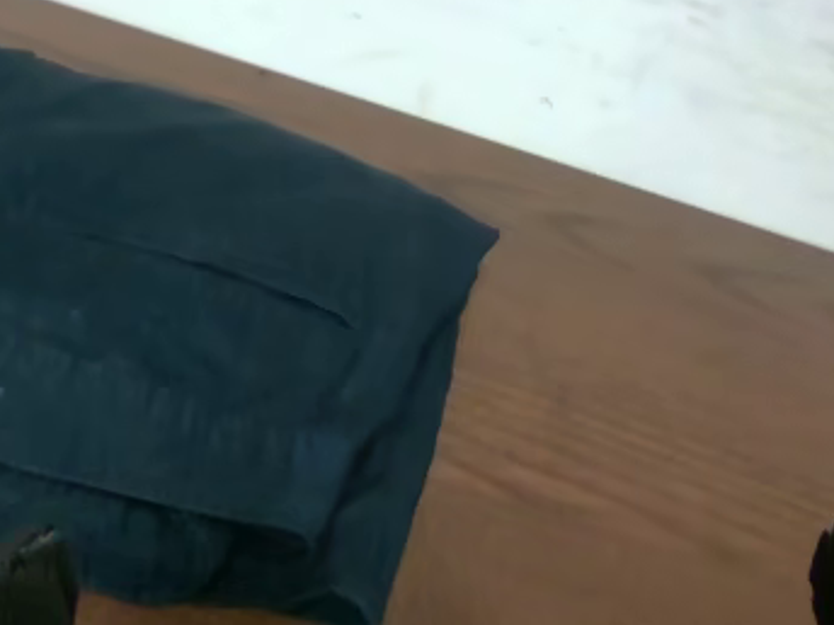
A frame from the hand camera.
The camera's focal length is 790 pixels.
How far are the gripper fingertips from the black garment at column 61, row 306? Approx. 21.9 centimetres.
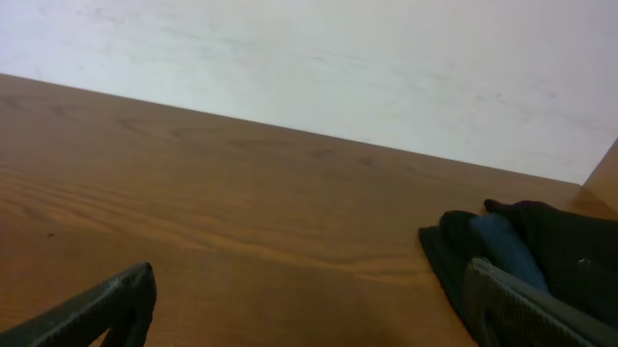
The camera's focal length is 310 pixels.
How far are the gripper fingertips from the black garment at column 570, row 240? Approx. 42.3 centimetres.
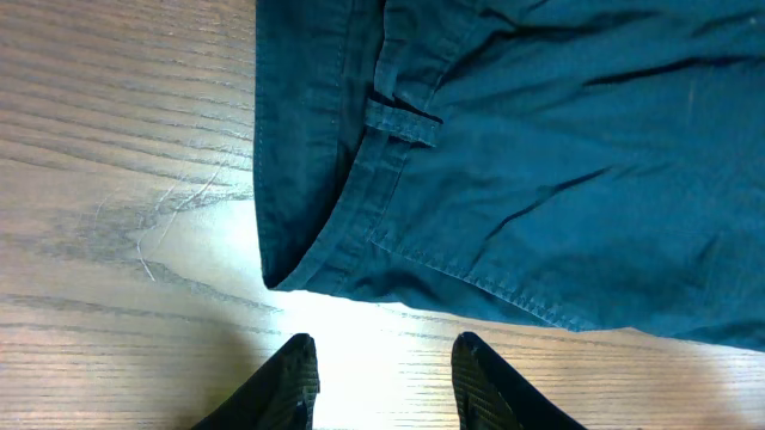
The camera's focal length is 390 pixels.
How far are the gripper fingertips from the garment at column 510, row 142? Approx. 13.9 centimetres.
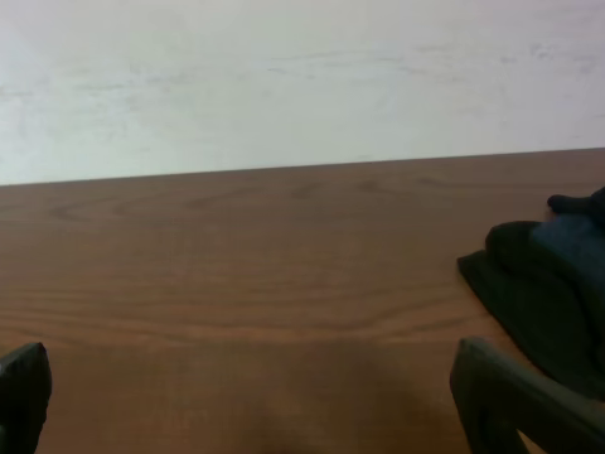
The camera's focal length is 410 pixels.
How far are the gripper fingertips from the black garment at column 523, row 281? Approx. 32.9 centimetres.
